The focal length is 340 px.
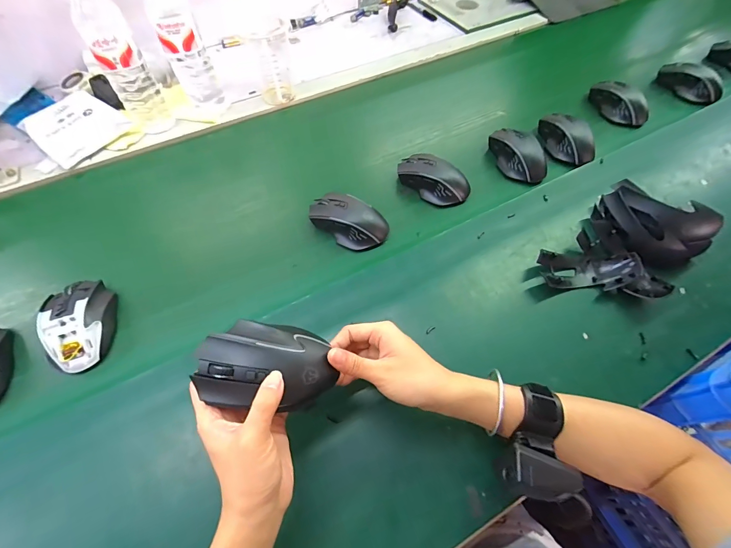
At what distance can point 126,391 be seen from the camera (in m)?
0.380

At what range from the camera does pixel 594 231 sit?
18.13 inches

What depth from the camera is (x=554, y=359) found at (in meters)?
0.384

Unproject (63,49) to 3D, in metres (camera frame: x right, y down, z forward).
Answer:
(-0.584, -0.434, 0.647)

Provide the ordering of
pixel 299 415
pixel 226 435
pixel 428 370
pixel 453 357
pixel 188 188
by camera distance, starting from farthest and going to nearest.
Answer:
pixel 188 188 > pixel 453 357 > pixel 299 415 > pixel 428 370 > pixel 226 435

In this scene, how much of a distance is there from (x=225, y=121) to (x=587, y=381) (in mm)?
690

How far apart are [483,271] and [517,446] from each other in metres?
0.228

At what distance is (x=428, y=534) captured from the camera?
0.313 metres

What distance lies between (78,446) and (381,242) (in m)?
0.417

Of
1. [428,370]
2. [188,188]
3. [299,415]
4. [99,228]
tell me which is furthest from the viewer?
[188,188]

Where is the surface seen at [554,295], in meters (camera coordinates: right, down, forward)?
(0.241, 0.028, 0.427)

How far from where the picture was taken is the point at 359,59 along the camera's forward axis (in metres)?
0.744

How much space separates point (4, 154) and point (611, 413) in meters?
0.947

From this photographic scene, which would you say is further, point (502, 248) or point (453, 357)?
point (502, 248)

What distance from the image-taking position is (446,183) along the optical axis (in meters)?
0.494

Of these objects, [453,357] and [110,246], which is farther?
[110,246]

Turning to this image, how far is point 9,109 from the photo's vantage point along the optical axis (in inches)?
24.43

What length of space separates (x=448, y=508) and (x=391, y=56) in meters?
0.827

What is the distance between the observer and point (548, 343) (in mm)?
397

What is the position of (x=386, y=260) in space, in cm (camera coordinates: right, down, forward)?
(2.9, -1.8, 46.2)

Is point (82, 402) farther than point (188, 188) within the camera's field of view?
No

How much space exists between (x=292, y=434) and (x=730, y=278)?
60.0 cm

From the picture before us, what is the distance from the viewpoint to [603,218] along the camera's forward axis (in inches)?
18.54
